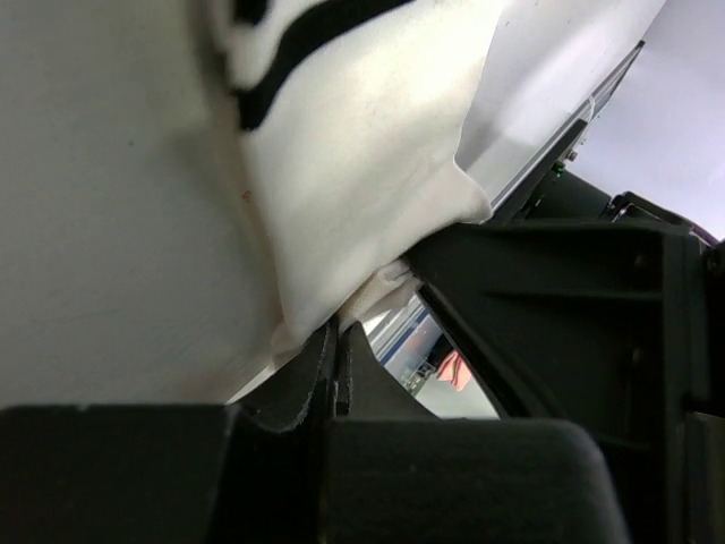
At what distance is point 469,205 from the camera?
151mm

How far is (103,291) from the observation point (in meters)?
0.061

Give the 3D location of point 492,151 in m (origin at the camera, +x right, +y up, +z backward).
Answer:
(0.064, 0.061, -0.217)

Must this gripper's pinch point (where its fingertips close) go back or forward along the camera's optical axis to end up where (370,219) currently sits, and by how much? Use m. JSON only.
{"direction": "back", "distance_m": 0.027}

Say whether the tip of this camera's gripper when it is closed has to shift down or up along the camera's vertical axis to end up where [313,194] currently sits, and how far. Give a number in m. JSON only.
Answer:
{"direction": "up", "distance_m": 0.034}

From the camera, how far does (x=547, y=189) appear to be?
393mm

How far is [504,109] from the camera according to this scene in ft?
0.612

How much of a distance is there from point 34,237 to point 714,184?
0.736 meters

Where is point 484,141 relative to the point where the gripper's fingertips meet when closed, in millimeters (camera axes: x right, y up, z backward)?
(59, 75, -41)

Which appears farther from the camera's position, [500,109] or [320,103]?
[500,109]

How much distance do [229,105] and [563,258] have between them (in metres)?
0.114

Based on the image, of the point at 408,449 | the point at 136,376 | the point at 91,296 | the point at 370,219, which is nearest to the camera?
the point at 408,449

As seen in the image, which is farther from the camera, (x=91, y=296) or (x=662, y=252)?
(x=662, y=252)

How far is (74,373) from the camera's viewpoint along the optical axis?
0.066 meters

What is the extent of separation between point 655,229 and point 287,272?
0.104m

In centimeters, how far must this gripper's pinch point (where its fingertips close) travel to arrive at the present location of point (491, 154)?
12.6

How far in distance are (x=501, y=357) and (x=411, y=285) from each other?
0.041 metres

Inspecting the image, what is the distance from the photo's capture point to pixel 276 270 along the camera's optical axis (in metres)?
0.101

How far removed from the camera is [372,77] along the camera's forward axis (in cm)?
8.3

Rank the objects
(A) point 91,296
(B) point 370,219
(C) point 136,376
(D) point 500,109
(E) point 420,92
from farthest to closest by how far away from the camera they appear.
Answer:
(D) point 500,109
(B) point 370,219
(E) point 420,92
(C) point 136,376
(A) point 91,296

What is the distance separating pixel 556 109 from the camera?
308mm

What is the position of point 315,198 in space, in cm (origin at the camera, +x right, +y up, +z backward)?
(-0.9, 1.6, -9.3)

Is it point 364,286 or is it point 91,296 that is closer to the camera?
point 91,296

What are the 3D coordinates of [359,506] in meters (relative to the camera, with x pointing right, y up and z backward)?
(0.000, -0.015, -0.029)

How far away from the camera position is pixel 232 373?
118mm

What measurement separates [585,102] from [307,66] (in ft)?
1.446

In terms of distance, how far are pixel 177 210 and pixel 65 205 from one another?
1.6 centimetres
